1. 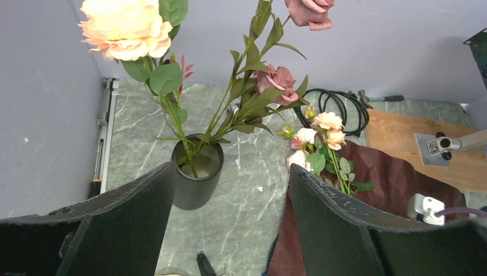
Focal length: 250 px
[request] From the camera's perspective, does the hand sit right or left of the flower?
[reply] right
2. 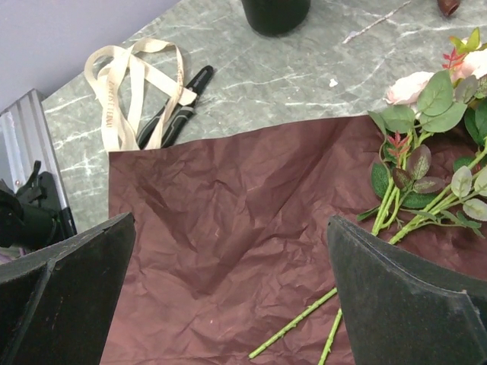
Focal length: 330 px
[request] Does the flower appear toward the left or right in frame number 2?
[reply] right
